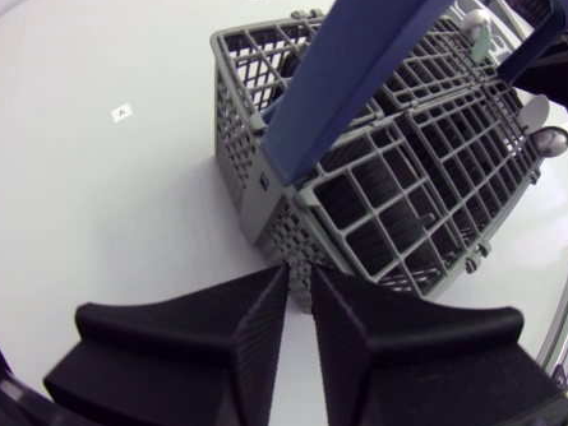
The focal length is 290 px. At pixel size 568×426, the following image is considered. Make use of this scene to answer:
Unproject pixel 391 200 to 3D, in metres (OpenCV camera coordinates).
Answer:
(0.043, -0.005, 0.111)

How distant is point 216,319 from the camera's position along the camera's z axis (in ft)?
0.17

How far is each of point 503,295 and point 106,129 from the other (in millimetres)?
435

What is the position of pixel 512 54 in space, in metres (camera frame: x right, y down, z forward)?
(0.179, -0.122, 0.148)

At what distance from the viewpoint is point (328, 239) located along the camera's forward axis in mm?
106

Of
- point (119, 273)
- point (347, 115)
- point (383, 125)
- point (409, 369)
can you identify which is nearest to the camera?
point (409, 369)

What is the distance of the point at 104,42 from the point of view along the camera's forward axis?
0.23 metres

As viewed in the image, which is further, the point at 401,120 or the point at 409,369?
the point at 401,120

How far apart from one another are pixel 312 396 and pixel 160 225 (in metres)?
0.17

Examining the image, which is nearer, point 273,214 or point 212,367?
point 212,367

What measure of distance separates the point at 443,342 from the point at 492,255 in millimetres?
305

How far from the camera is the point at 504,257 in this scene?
0.868ft

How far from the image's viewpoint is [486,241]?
4.40 inches

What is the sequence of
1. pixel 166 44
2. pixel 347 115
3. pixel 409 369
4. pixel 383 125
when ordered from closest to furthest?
pixel 409 369 → pixel 347 115 → pixel 383 125 → pixel 166 44

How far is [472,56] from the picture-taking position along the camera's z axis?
159mm

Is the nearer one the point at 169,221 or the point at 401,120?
the point at 401,120

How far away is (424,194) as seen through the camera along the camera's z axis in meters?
0.12

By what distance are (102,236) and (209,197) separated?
0.09m

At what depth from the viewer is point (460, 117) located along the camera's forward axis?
133 millimetres

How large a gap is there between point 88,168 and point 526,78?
1.218 ft

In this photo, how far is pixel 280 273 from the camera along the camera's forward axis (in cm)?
9.2

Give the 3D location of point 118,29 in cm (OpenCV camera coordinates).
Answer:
(-19.3, -20.2, 24.0)

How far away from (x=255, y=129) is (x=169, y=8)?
29.1cm
